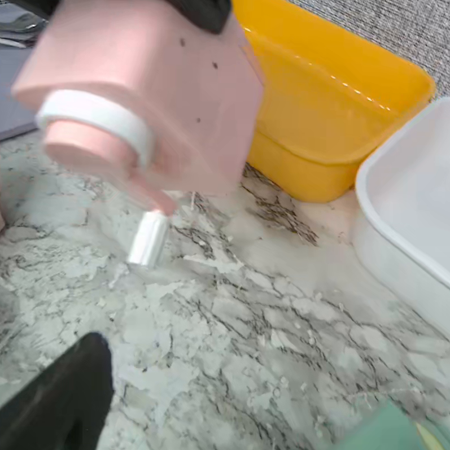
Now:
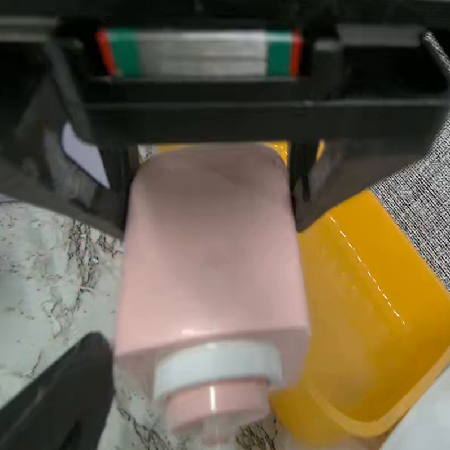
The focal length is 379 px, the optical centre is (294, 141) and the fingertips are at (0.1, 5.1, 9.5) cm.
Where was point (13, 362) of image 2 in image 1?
[69, 220]
